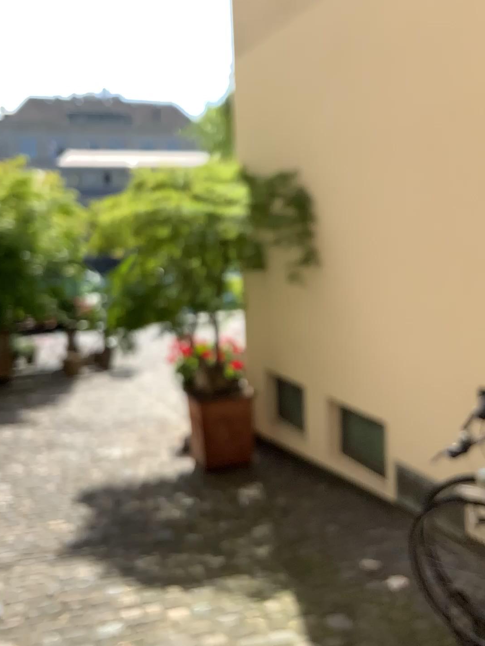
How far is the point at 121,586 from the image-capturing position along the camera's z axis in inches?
137

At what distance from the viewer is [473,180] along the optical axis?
132 inches

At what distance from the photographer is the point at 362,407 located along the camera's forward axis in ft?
14.9

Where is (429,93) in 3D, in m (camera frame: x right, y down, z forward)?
(0.92, -1.13, 3.59)

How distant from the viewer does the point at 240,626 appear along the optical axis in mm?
3046

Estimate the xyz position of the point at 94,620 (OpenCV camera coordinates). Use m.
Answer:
(-0.62, 1.25, 3.15)

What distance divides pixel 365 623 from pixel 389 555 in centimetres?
70

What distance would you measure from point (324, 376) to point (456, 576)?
1.93 meters

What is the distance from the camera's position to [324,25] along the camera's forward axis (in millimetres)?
4538

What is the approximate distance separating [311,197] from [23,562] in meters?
2.80

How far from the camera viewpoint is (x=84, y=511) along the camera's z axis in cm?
471

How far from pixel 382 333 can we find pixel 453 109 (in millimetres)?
1339

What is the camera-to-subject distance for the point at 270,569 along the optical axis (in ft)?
11.9

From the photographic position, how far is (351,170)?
4.37 meters

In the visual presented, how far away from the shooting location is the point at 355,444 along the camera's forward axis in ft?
15.3

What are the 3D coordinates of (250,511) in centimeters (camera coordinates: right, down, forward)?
(5, 115, 453)
